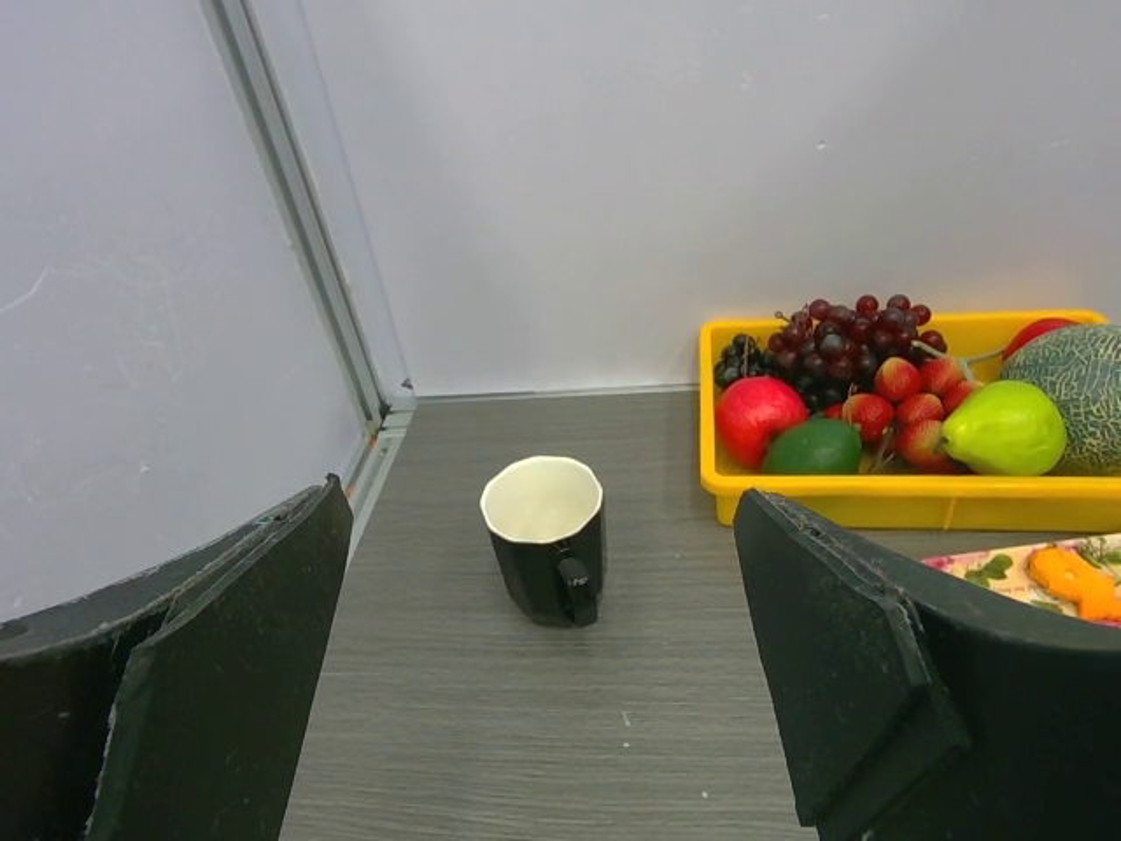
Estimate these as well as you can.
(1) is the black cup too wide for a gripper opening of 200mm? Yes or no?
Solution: no
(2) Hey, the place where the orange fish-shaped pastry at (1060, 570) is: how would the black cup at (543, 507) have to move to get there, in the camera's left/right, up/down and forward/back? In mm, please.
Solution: right by 358mm, down by 40mm and back by 37mm
